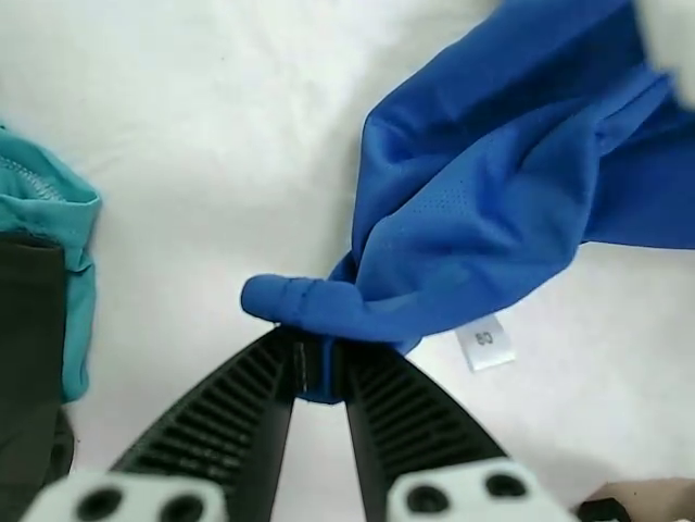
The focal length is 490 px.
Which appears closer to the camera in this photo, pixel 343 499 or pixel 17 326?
pixel 17 326

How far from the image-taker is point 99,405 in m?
0.235

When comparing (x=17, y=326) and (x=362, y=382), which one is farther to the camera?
(x=17, y=326)

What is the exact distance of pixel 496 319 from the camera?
0.201m

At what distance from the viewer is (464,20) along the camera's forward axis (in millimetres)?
171

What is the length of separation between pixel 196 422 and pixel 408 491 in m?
0.041

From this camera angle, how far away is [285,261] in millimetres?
204

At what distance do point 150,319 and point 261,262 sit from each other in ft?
0.193

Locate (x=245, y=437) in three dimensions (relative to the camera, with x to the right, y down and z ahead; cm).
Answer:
(-1.8, 3.2, 9.0)

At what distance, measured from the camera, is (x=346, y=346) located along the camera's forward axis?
0.123 metres

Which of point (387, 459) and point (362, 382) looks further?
point (362, 382)

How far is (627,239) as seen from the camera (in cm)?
17.2

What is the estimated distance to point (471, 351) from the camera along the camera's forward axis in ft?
0.670

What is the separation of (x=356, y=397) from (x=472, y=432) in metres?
0.025

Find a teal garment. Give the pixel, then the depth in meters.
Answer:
[78,315], 0.211 meters

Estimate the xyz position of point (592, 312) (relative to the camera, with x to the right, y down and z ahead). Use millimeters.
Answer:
(98, 20, 195)

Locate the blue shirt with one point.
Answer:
[490, 197]

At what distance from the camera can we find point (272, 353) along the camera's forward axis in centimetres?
11.3

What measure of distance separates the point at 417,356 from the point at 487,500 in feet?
0.455
